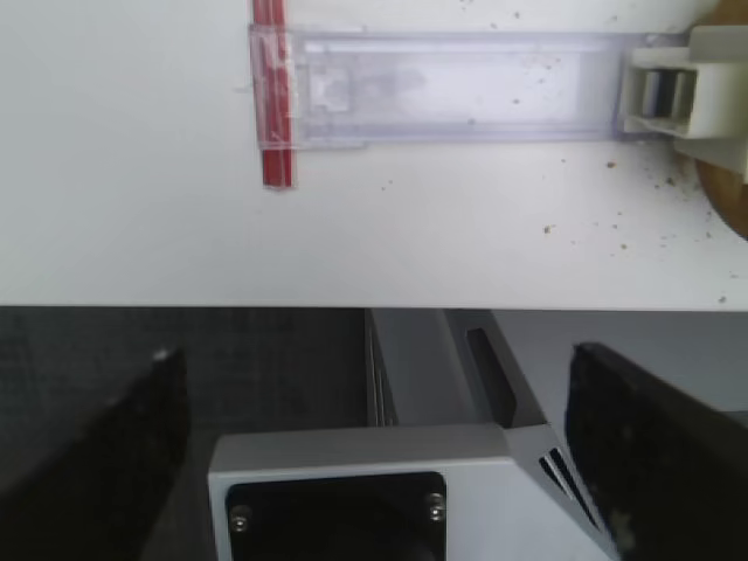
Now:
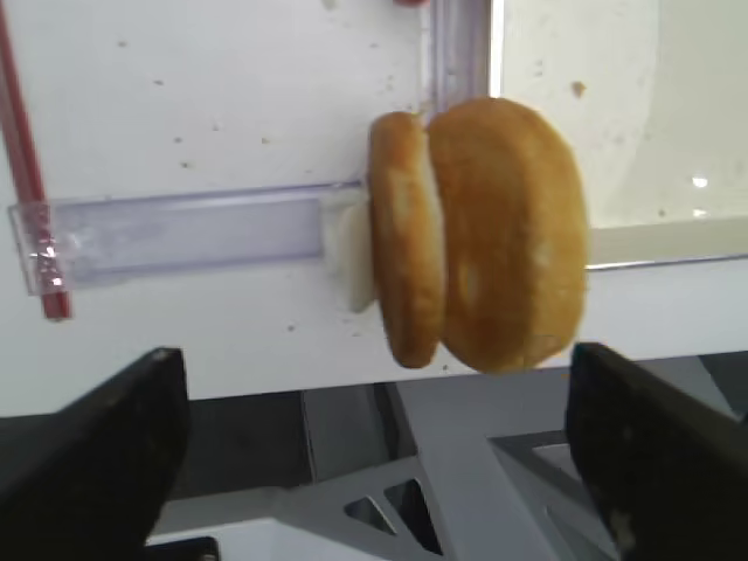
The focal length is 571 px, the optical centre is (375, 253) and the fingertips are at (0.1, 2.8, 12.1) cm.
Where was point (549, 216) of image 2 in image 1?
out of view
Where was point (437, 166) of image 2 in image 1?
out of view
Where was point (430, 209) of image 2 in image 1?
out of view
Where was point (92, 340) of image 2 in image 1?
[315, 221]
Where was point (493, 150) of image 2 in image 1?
out of view
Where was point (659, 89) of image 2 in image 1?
out of view
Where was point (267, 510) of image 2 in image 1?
[500, 448]
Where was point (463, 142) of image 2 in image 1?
out of view
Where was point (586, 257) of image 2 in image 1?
out of view
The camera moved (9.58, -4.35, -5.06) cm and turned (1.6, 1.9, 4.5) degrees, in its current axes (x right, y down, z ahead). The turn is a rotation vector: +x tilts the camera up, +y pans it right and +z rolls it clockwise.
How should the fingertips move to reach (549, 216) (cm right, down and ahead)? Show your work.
Same point in image 1: out of view, so can't triangulate
Depth by eye ≈ 15.8 cm
Right of the camera = (x - centre x) · depth / focal length = (549 - 375) · 15.8 / 571 = 4.8 cm
Down from the camera = (y - centre y) · depth / focal length = (216 - 253) · 15.8 / 571 = -1.0 cm
Offset = (right, down, depth) - fingertips = (4.8, -1.0, 15.8) - (0.1, 2.8, 12.1) = (4.7, -3.8, 3.7) cm
Would the fingertips close on that exact spot? no
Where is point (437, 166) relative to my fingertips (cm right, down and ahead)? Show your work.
Same point in image 1: out of view, so can't triangulate
Depth by eye ≈ 19.4 cm
Right of the camera = (x - centre x) · depth / focal length = (437 - 375) · 19.4 / 571 = 2.1 cm
Down from the camera = (y - centre y) · depth / focal length = (166 - 253) · 19.4 / 571 = -3.0 cm
Offset = (right, down, depth) - fingertips = (2.1, -3.0, 19.4) - (0.1, 2.8, 12.1) = (2.0, -5.8, 7.3) cm
Would the fingertips close on that exact spot? no
